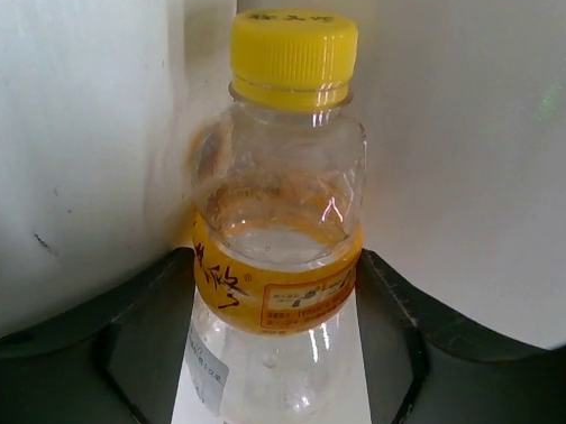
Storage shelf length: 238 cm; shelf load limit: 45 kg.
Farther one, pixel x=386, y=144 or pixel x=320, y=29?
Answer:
pixel x=386, y=144
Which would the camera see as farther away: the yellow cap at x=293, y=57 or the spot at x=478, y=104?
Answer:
spot at x=478, y=104
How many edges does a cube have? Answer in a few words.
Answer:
Twelve edges
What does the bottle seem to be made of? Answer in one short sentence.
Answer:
The bottle seems to be made of clear plastic.
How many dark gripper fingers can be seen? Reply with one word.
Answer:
Two
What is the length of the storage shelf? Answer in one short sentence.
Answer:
The storage shelf is 238 cm long.
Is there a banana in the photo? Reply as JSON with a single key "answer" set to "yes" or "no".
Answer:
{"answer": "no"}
